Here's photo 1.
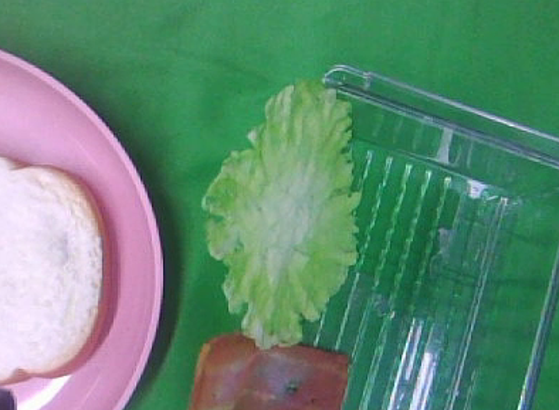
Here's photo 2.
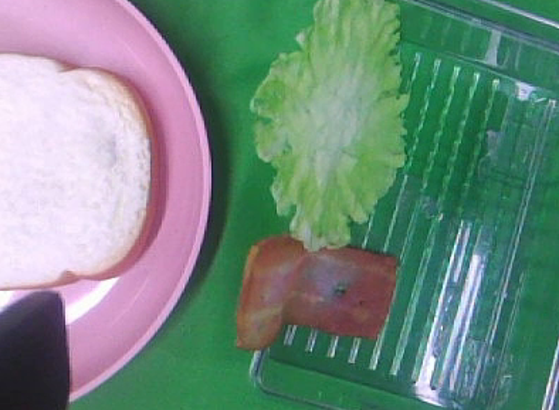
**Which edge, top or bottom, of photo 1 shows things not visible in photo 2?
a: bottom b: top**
b

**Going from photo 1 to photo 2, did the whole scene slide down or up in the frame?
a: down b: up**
b

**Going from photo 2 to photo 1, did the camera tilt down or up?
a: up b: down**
a

